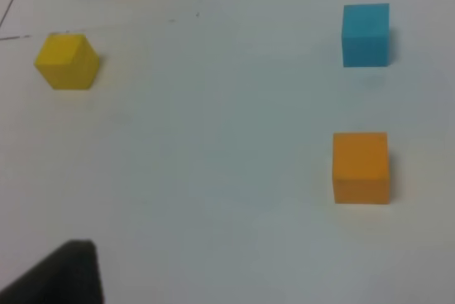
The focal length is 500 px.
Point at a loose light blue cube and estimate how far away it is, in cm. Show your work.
Position in the image: (366, 34)
Opposite edges: (365, 4), (365, 66)
Apparent size = 66 - 4 = 62 px
Actual size ≈ 5.5 cm
Distance from the camera = focal length × actual size / apparent size = 500 × 5.5 / 62 = 44.4 cm
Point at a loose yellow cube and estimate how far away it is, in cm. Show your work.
Position in the image: (67, 60)
Opposite edges: (67, 34), (67, 89)
Apparent size = 89 - 34 = 55 px
Actual size ≈ 5.5 cm
Distance from the camera = focal length × actual size / apparent size = 500 × 5.5 / 55 = 50.0 cm
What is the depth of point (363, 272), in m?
0.351
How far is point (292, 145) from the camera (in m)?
0.426
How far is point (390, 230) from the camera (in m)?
0.366
